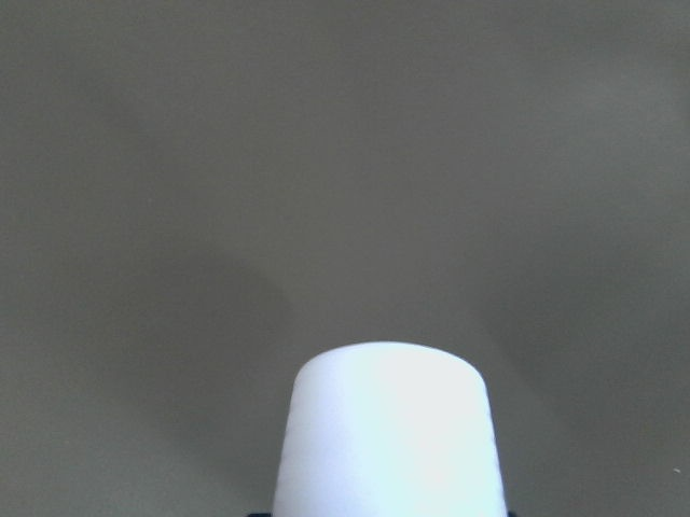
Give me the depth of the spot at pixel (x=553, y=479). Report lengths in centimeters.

Around 27.8 cm.

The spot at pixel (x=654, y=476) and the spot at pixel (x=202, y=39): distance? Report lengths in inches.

Around 12.8 in.

